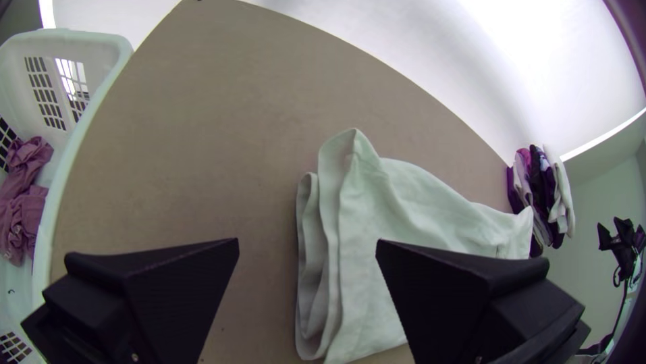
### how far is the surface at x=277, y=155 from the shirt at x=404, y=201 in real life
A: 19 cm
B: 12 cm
B

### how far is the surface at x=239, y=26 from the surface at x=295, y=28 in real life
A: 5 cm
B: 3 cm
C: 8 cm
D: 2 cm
C

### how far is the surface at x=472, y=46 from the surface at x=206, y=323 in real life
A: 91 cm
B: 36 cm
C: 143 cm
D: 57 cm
D

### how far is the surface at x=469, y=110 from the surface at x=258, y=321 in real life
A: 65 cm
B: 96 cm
A

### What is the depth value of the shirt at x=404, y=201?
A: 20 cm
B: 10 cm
A

